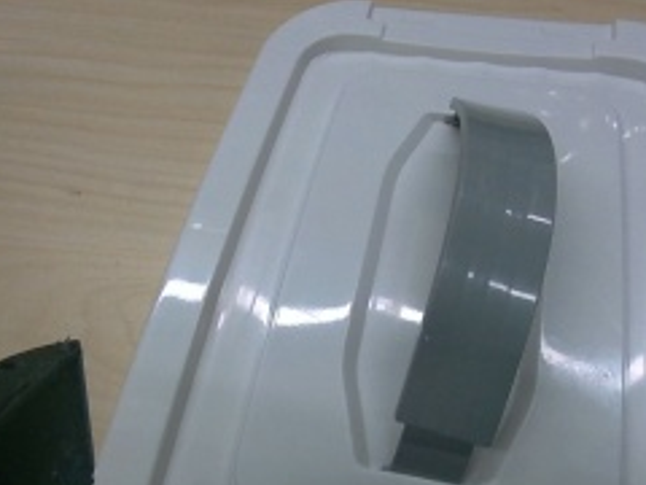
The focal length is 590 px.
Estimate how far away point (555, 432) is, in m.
0.150
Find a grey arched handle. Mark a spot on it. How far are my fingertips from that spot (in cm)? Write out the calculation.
Where the fingertips would meet: at (365, 354), depth ≈ 11.2 cm
Grey arched handle: at (485, 300), depth ≈ 13.5 cm
Forward = object depth − fingertip depth = 13.5 − 11.2 = 2.3 cm
Right of the fingertips ≈ 3.0 cm
Down from the fingertips ≈ -1.1 cm
Distance = √(forward² + right² + down²) = √(2.3² + 3.0² + (-1.1)²) = 3.9 cm
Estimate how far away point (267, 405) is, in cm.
15.9
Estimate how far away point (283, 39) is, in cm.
23.1
